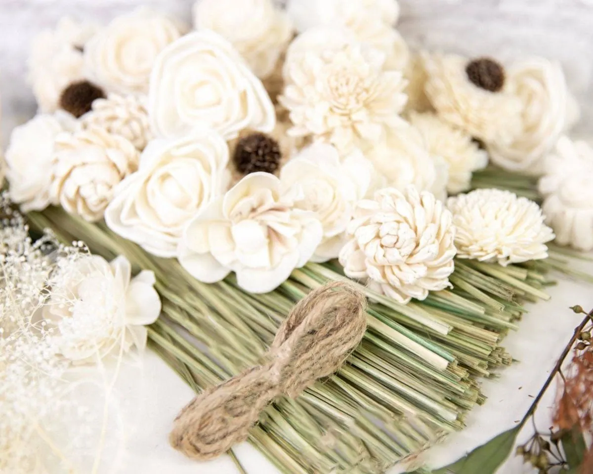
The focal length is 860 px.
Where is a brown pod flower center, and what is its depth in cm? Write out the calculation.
Location: (257, 154)
Edge pixels: (233, 155), (281, 152)
Apparent size = sqrt((281 - 233)^2 + (155 - 152)^2) = 48 px
True size ≈ 2.3 cm
Distance from the camera = focal length * true size / apparent size = 860 * 2.3 / 48 = 41.2 cm
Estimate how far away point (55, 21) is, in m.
0.455
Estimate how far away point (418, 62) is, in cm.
45.2
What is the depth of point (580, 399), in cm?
32.4
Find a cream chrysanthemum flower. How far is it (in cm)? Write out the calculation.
Location: (341, 92)
Edge pixels: (285, 62), (401, 124)
Apparent size = sqrt((401 - 285)^2 + (124 - 62)^2) = 132 px
True size ≈ 5.9 cm
Distance from the camera = focal length * true size / apparent size = 860 * 5.9 / 132 = 38.4 cm
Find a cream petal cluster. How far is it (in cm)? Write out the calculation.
Location: (250, 236)
Edge pixels: (178, 255), (317, 219)
Apparent size = sqrt((317 - 178)^2 + (255 - 219)^2) = 144 px
True size ≈ 6.2 cm
Distance from the camera = focal length * true size / apparent size = 860 * 6.2 / 144 = 37.0 cm
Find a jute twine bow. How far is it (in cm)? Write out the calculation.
Location: (281, 373)
Edge pixels: (182, 451), (363, 294)
Apparent size = sqrt((363 - 182)^2 + (451 - 294)^2) = 240 px
True size ≈ 9.4 cm
Distance from the camera = focal length * true size / apparent size = 860 * 9.4 / 240 = 33.7 cm
